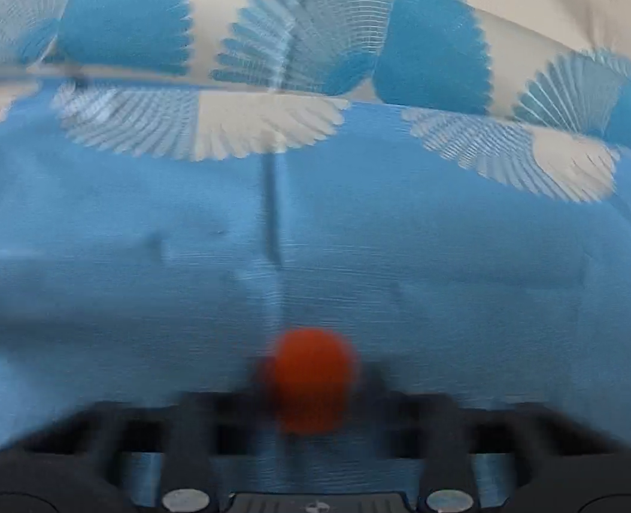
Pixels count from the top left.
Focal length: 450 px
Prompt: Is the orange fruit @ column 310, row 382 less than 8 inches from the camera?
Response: yes

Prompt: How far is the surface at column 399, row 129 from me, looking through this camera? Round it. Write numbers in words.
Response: fourteen inches

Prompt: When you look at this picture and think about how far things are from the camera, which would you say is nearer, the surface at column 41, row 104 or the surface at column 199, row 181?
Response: the surface at column 199, row 181

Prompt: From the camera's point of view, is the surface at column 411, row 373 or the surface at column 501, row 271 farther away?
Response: the surface at column 501, row 271

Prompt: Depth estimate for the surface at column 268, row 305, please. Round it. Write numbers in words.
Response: eight inches

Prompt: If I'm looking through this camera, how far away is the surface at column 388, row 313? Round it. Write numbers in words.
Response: eight inches

